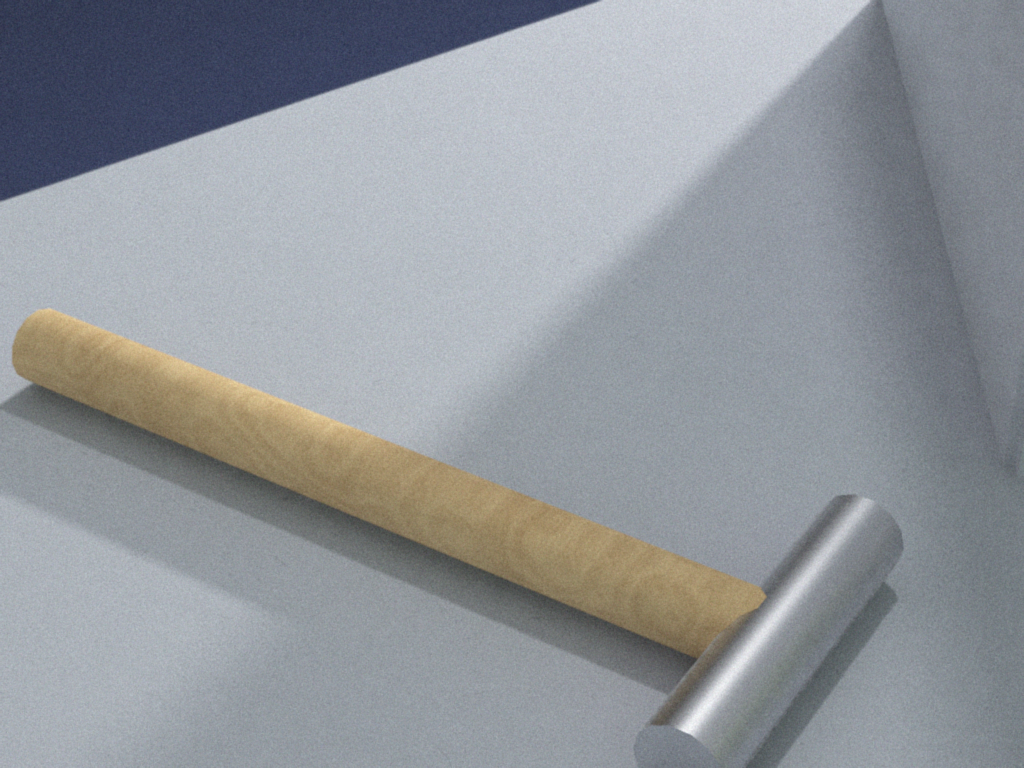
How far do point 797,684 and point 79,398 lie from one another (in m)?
0.26

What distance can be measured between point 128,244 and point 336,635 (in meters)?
0.23

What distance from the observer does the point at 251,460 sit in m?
0.63

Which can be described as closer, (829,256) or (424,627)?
(424,627)

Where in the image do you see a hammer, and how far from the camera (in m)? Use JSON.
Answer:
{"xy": [517, 537], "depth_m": 0.585}

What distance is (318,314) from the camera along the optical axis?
28.28 inches

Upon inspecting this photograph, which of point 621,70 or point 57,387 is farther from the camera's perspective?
point 621,70

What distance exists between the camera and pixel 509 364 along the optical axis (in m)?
0.69

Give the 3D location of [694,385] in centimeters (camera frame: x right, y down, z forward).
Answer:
(6.1, 0.1, 68.2)

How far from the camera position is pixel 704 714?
520 millimetres

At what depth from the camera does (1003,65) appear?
0.65 meters

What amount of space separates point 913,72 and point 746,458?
0.824ft

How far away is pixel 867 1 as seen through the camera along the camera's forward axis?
3.025ft

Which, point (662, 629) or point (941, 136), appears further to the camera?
point (941, 136)

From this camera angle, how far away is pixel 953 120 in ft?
2.43

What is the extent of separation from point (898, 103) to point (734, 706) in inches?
15.26

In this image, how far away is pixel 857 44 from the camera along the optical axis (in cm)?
88.7

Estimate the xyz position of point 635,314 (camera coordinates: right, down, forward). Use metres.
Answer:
(0.043, -0.024, 0.717)
